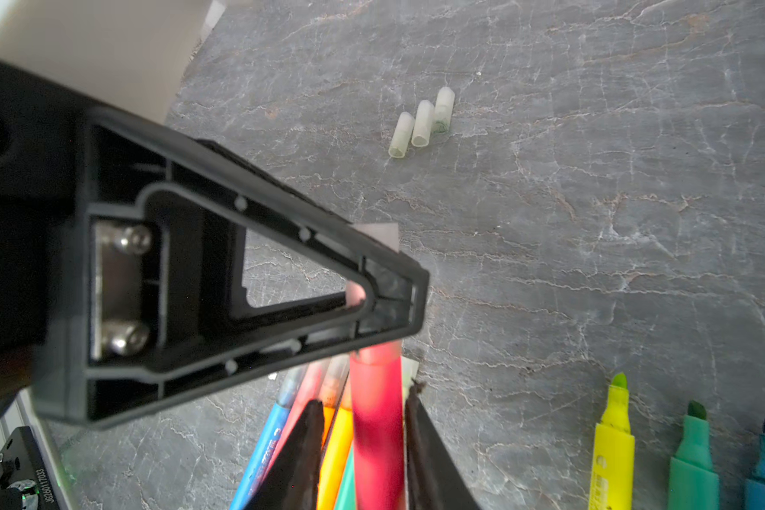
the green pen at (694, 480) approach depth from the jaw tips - 1 cm.
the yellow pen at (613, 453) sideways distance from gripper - Right: 12 cm.
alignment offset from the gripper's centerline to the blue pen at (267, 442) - Left: 7 cm, down: 13 cm.
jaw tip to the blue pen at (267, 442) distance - 16 cm.
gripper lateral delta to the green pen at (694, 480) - Right: 15 cm.
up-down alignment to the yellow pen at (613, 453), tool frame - Down: 6 cm.
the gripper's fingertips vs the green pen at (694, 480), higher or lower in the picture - Higher.
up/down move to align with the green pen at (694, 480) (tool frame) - Down: 6 cm.
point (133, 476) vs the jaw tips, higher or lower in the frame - Lower.
